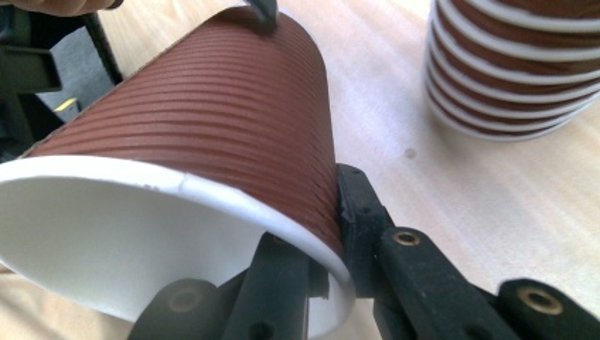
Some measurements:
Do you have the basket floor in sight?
no
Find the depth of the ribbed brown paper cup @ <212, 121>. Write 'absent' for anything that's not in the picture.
around 6.9 centimeters
